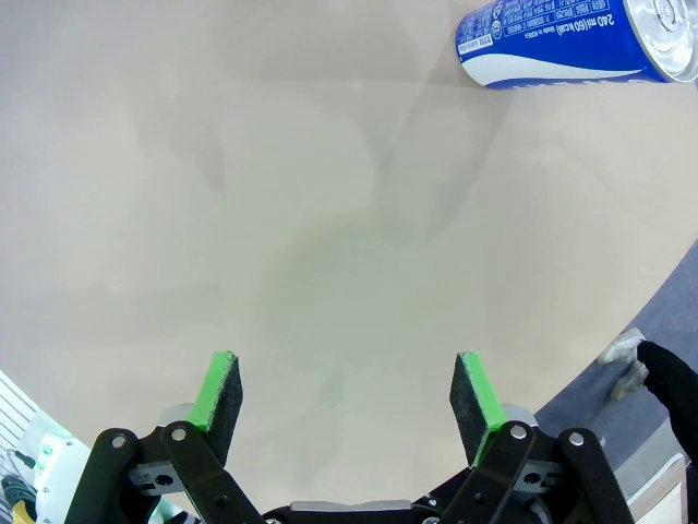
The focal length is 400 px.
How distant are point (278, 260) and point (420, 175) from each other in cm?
9.5

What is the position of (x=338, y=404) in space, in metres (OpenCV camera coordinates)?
(-0.008, 0.095, 0.267)

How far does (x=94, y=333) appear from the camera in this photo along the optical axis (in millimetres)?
220

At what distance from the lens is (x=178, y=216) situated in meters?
0.21

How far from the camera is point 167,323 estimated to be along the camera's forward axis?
0.743ft

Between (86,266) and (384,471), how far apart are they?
0.27m

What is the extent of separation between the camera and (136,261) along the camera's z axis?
210 mm

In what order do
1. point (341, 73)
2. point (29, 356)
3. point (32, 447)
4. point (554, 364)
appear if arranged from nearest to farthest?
point (341, 73)
point (29, 356)
point (554, 364)
point (32, 447)

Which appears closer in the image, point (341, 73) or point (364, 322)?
point (341, 73)

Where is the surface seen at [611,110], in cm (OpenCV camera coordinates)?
(18.7, -11.4, 22.3)

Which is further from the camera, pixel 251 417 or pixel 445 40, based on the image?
pixel 251 417

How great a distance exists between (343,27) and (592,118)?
0.18m

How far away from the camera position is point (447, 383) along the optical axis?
0.28m

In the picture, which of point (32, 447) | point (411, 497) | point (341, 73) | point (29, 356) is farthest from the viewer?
point (32, 447)

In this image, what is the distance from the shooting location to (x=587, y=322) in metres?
0.28

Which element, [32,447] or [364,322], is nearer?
[364,322]

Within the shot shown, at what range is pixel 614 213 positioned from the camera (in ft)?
0.82

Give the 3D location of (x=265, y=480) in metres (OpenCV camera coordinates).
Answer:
(-0.069, 0.173, 0.286)

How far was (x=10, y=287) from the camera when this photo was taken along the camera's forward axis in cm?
19.8

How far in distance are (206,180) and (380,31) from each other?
0.413ft

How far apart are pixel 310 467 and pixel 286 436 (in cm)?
4.2

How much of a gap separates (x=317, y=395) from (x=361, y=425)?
0.04 m

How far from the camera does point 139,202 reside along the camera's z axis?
0.653ft
